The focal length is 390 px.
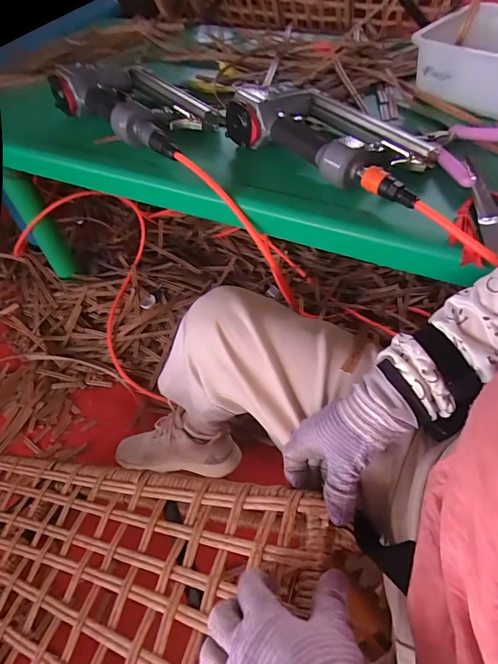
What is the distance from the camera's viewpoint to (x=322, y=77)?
2.123 feet

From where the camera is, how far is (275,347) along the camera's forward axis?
0.395 m

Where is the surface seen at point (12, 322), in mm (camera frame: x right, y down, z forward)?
(-608, -25, 991)

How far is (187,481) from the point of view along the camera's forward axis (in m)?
0.416

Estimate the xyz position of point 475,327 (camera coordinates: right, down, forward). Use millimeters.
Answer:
(172, -3, 293)

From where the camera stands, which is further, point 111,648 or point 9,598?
point 9,598

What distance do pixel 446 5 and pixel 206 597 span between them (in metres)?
0.881

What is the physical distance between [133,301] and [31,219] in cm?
28.4

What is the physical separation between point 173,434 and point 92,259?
0.640 metres

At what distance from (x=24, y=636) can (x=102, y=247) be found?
3.226 ft

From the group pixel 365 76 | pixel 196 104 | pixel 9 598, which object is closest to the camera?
pixel 9 598

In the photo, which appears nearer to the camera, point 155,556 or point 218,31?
point 155,556

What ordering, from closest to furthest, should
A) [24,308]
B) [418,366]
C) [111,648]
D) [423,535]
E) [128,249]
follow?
[423,535] < [418,366] < [111,648] < [24,308] < [128,249]

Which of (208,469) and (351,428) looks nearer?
(351,428)

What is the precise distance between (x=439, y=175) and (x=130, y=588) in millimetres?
563

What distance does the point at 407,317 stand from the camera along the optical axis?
0.926m

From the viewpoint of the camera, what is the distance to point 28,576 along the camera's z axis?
445 millimetres

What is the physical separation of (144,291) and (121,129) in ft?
1.541

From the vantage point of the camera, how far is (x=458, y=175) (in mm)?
449

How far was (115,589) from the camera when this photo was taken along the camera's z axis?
0.373 meters

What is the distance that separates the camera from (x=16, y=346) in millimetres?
954

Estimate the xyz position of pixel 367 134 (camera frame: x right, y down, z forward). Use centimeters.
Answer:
(15.1, -25.3, 49.4)

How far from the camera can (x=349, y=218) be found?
442mm
